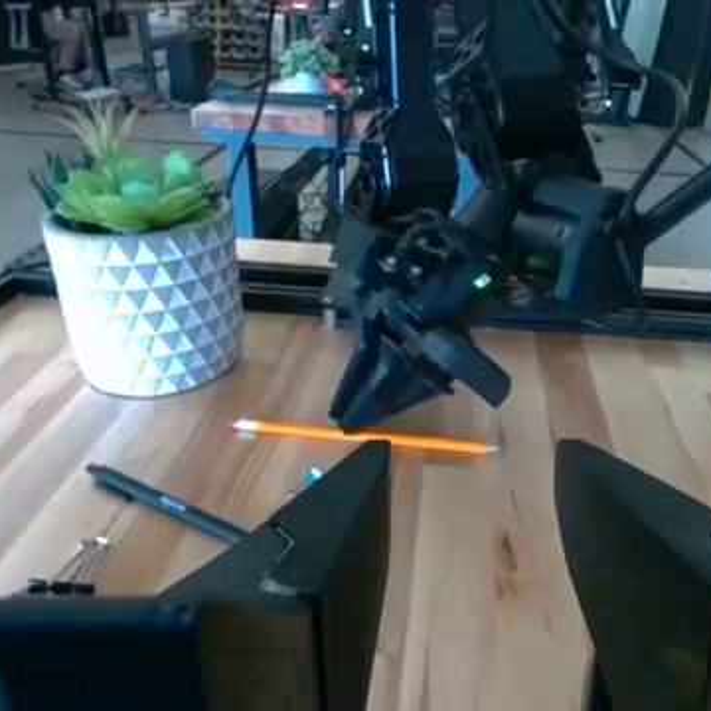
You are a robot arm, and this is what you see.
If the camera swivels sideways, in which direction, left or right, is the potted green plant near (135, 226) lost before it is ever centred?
right
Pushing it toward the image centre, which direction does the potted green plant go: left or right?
right
